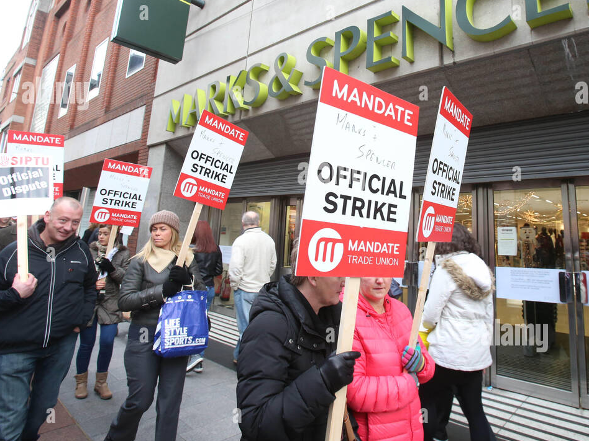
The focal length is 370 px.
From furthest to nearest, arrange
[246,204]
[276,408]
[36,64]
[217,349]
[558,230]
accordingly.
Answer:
1. [36,64]
2. [246,204]
3. [217,349]
4. [558,230]
5. [276,408]

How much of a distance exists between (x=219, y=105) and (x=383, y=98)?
6226 millimetres

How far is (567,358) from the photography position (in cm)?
439

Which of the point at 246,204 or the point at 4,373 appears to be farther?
the point at 246,204

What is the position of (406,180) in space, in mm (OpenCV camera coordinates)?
(619, -221, 1962)

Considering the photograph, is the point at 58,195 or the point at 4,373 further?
the point at 58,195

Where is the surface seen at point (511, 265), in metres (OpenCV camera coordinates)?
(2.97, 0.62, 4.80)

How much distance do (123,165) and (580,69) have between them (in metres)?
5.90

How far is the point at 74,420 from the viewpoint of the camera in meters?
3.99

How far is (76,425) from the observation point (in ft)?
12.7

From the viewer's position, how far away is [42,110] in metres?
19.4

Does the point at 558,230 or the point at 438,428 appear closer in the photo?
the point at 438,428

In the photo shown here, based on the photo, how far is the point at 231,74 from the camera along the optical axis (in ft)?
25.4

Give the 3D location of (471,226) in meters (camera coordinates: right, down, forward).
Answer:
(2.61, 0.09, 5.20)

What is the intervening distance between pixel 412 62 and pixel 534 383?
4449mm

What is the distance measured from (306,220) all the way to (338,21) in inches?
214

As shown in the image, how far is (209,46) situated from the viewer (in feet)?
28.0

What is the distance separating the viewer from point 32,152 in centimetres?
345

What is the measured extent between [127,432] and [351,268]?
7.80 ft

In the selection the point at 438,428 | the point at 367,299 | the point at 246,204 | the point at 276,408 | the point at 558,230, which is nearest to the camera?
the point at 276,408

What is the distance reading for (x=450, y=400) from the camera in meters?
3.05

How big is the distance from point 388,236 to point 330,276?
452 millimetres

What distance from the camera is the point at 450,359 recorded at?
286 centimetres
